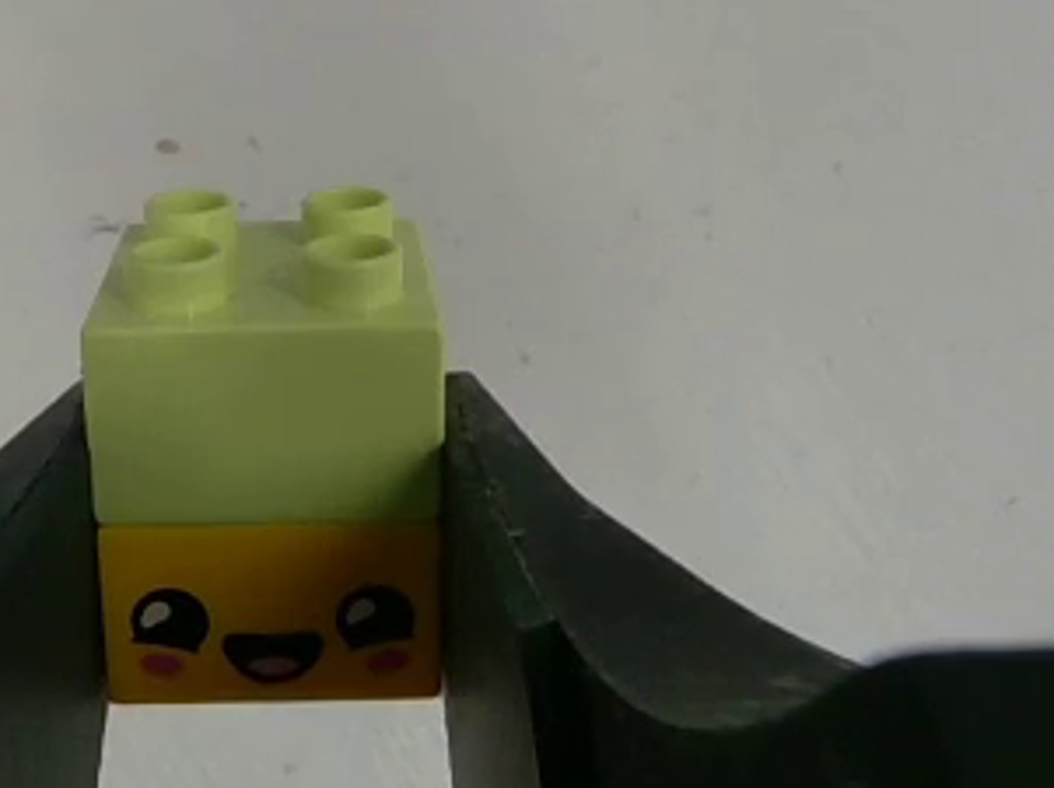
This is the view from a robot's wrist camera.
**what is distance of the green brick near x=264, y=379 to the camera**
12.0 cm or so.

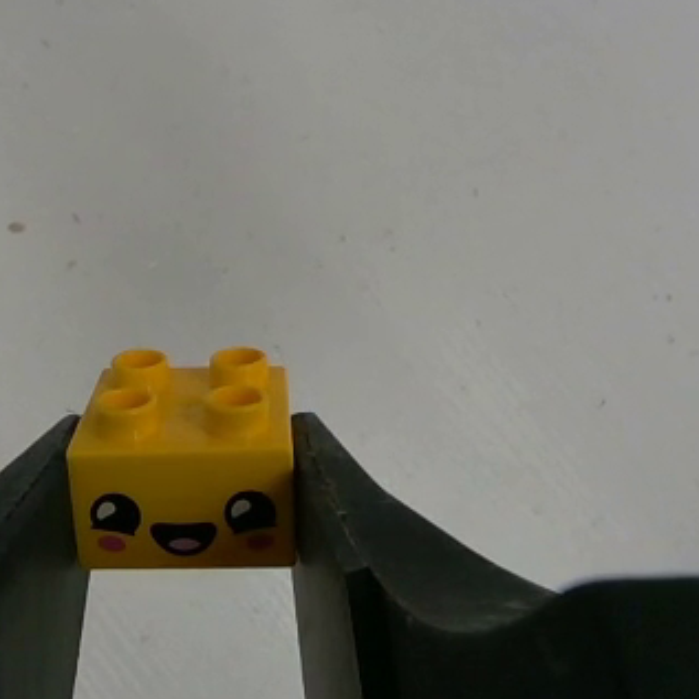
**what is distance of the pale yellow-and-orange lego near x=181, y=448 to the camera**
12.2 cm or so.

